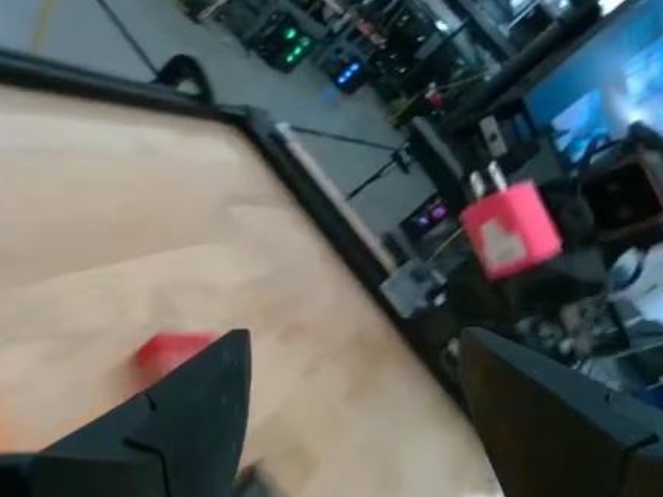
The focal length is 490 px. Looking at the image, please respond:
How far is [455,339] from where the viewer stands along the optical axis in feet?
1.948

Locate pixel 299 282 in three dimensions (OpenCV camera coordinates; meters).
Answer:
(-0.033, 0.034, 0.487)

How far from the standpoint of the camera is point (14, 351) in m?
0.222

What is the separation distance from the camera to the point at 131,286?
0.309 meters

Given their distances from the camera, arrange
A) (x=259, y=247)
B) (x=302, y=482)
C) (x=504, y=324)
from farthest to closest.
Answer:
1. (x=504, y=324)
2. (x=259, y=247)
3. (x=302, y=482)

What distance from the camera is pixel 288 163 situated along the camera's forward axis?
0.641 m

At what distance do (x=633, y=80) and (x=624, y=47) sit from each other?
108 millimetres

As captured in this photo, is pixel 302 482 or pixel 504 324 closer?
pixel 302 482

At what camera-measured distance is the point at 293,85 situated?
5.086m

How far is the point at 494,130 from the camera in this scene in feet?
1.156

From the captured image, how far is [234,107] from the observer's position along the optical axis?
618 millimetres

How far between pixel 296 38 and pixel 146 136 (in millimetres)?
4848

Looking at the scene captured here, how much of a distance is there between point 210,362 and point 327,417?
31.3 cm

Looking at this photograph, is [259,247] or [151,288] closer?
[151,288]

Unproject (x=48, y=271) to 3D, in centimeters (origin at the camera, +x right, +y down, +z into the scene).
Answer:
(-16.0, 1.3, 26.8)

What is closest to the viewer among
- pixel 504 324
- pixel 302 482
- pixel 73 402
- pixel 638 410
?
pixel 638 410

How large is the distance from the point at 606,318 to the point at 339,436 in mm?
205

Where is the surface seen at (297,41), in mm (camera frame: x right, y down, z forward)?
(-345, -2061, 4884)

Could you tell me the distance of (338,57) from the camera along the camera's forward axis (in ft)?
18.239

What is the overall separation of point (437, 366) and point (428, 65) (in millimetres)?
5635

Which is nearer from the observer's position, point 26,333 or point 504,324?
point 26,333

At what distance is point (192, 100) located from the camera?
53.7 centimetres

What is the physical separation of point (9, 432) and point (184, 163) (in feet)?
1.030
